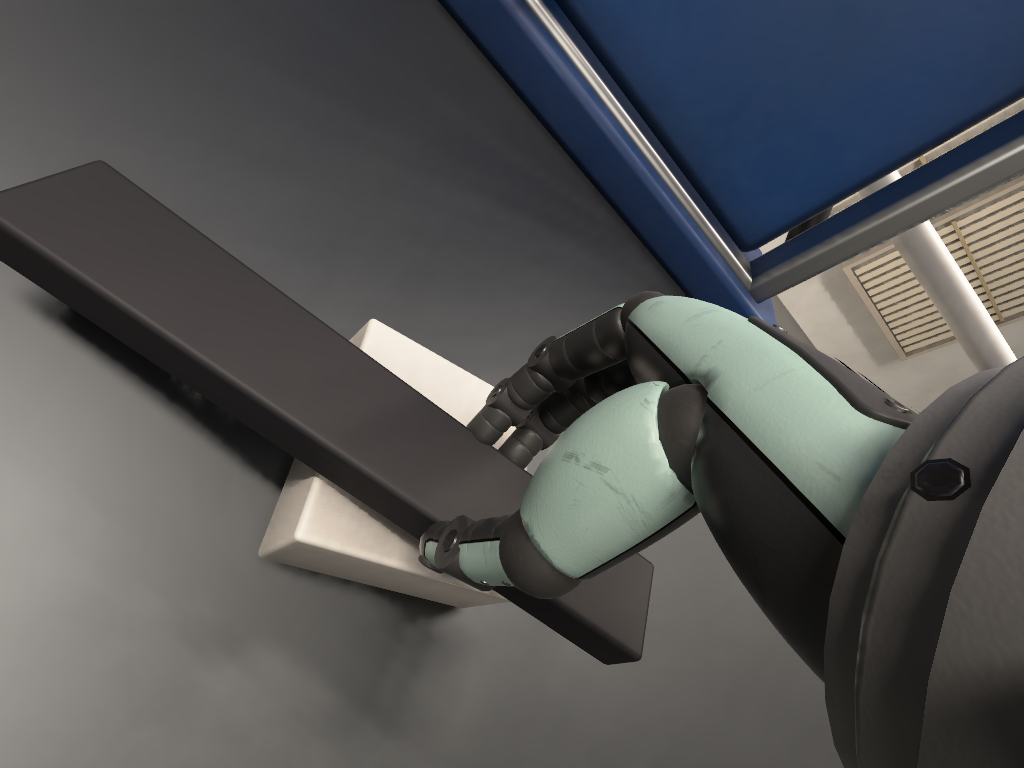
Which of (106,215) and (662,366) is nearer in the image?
(662,366)

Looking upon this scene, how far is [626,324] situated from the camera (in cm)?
11.3

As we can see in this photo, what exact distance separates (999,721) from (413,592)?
6.84 inches

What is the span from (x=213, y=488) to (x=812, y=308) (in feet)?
16.839

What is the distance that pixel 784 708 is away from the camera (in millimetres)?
340

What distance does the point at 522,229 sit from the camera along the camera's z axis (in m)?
0.354

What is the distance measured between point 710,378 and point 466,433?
9.6 centimetres

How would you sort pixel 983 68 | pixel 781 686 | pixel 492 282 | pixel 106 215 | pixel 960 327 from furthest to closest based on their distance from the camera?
pixel 960 327, pixel 983 68, pixel 781 686, pixel 492 282, pixel 106 215

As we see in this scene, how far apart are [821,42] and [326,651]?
22.46 inches

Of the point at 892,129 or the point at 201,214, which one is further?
the point at 892,129

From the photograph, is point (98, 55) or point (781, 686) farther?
point (781, 686)

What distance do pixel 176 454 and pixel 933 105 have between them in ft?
2.030

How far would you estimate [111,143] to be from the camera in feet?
0.577

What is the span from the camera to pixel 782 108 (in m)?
0.454

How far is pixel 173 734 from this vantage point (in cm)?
12.7

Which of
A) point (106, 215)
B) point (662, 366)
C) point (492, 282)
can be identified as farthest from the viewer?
point (492, 282)

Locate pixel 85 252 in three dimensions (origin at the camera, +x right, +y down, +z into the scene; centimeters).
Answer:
(-10.9, -3.4, 12.1)

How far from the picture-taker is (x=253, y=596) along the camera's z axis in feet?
0.495

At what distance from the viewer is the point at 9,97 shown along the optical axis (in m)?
0.159

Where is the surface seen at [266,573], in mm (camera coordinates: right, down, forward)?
(-81, 62, 156)

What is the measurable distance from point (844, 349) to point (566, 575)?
5508mm

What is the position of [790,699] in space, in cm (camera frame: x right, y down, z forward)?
(20.6, 23.3, 35.0)

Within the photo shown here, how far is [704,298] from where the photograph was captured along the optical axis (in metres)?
0.531
